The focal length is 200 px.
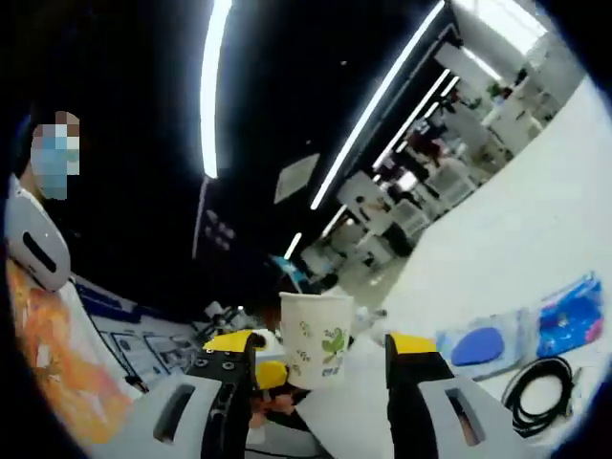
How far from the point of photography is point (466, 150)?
200.6 centimetres

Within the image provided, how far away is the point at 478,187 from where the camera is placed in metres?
1.805

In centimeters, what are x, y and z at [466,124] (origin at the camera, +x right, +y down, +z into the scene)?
(185.0, -141.4, 168.1)

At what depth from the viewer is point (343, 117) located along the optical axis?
324.4cm

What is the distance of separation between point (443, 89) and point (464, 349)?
19.780ft

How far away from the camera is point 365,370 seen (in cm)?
47.6

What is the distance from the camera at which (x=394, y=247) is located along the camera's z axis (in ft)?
11.175

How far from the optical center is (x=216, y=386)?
2.05 inches

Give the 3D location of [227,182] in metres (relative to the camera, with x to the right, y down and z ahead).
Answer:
(-1.260, -0.806, 2.582)

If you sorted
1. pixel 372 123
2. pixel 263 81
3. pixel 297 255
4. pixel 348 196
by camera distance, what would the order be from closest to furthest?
pixel 263 81 → pixel 372 123 → pixel 348 196 → pixel 297 255

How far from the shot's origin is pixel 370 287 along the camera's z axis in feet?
12.348

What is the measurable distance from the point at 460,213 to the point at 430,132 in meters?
2.594

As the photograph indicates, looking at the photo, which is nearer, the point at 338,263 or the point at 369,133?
the point at 369,133

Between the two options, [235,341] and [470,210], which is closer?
[235,341]

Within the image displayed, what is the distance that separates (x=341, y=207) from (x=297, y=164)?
2604 mm

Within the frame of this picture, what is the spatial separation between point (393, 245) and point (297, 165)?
212.3cm

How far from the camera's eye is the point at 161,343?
7.197 ft
